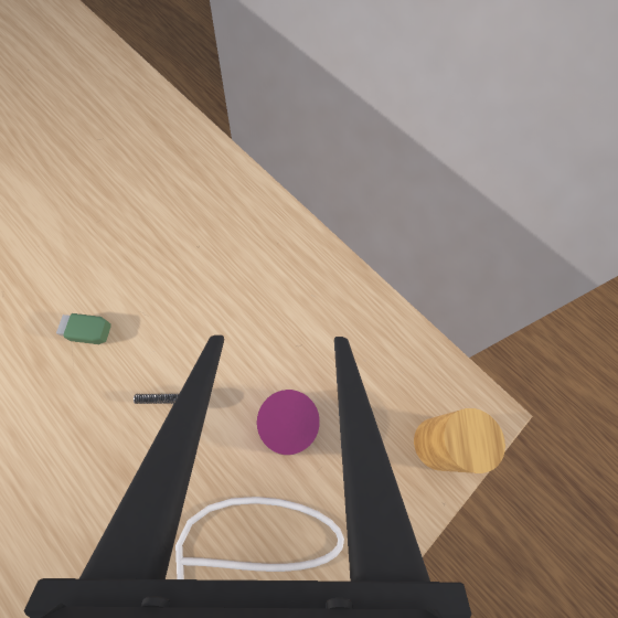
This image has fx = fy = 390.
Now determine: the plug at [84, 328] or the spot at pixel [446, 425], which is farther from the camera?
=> The plug at [84, 328]
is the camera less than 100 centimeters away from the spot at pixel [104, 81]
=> Yes
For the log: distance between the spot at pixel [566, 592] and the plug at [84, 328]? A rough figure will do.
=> ~137 centimeters
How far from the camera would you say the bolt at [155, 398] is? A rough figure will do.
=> ~37 centimeters
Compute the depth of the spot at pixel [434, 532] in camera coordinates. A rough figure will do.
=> ~35 centimeters
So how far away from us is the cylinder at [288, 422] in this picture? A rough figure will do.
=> ~35 centimeters
